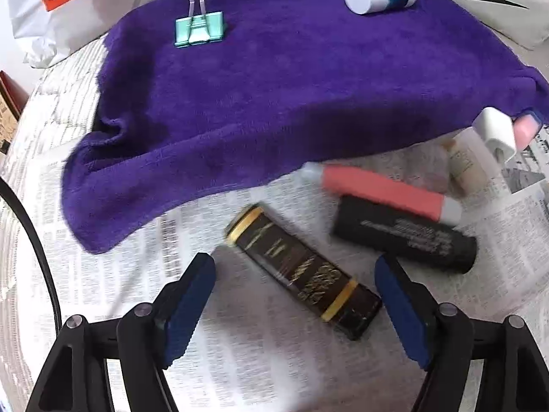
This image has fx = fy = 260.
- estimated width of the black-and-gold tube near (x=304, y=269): 0.021 m
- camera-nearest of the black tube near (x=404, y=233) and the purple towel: the black tube
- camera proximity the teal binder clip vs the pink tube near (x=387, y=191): the pink tube
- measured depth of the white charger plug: 0.123 m
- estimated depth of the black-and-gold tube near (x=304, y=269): 0.107 m
